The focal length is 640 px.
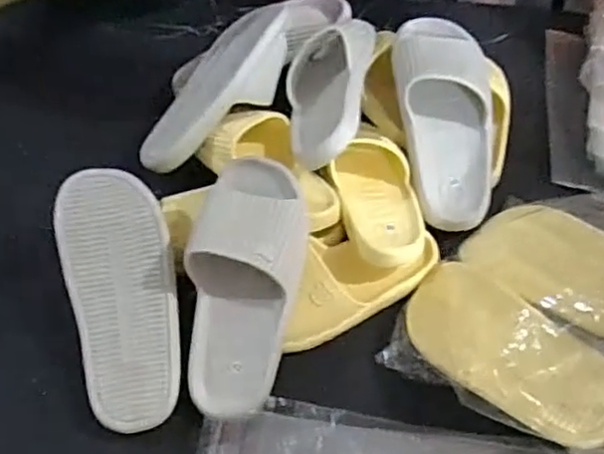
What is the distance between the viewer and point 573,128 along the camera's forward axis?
82.2cm

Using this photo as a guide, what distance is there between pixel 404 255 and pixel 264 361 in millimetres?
199

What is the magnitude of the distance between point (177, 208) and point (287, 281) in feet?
0.66

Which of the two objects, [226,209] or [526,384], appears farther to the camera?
[226,209]

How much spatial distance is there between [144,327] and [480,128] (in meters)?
0.45

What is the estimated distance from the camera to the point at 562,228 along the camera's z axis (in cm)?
64.6

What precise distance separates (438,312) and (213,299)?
0.23 meters

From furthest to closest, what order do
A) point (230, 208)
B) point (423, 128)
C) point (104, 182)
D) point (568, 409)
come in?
1. point (423, 128)
2. point (104, 182)
3. point (230, 208)
4. point (568, 409)

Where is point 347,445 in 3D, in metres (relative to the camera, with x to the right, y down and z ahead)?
(0.045, 0.213, 0.603)

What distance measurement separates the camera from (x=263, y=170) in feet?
2.26

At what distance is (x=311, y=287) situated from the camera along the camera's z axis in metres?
0.67

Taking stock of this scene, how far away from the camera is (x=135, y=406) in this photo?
628 mm

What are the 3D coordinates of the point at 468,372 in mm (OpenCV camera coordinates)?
(160, 141, 600)

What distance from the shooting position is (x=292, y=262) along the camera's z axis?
653 millimetres

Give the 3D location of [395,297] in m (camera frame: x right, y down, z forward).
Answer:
(0.102, 0.078, 0.692)

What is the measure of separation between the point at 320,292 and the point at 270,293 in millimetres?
59

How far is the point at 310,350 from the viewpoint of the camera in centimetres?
66.4

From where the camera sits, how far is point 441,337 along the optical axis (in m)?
0.64

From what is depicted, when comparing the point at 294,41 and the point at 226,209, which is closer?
the point at 226,209

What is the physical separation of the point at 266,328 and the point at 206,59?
373 mm

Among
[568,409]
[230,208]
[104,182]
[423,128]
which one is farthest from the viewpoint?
[423,128]

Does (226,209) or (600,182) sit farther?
(600,182)

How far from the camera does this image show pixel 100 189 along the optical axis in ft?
2.28
